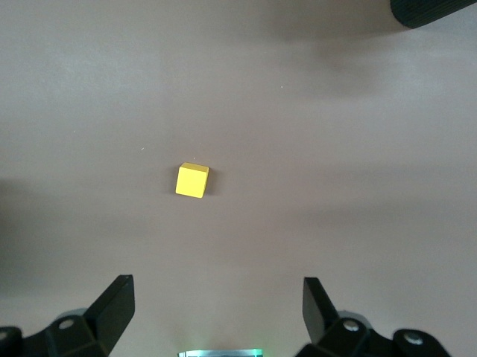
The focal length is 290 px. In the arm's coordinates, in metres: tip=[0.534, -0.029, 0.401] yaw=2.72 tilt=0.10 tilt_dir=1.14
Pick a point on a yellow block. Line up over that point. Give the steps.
Yellow block: pixel (192, 175)
Where the gripper would land: (232, 166)
Gap right in the image ≈ -0.071 m
Gap up in the image ≈ -0.006 m
Image right, in the arm's axes = (cos(yaw), sin(yaw)) = (cos(2.72), sin(2.72)) = (-0.912, 0.409)
Image up, in the arm's axes = (-sin(yaw), cos(yaw)) = (-0.409, -0.912)
Move = gap right × image right + gap up × image up = -0.071 × (-0.912, 0.409) + (-0.006) × (-0.409, -0.912) = (0.067, -0.024) m
Target = tip + move = (0.534, -0.029) + (0.067, -0.024) = (0.601, -0.053) m
Length of the move = √(0.067² + (-0.024)²) = 0.071 m
Lined up before moving (within 0.02 m)? 0.071 ≥ 0.02, so no
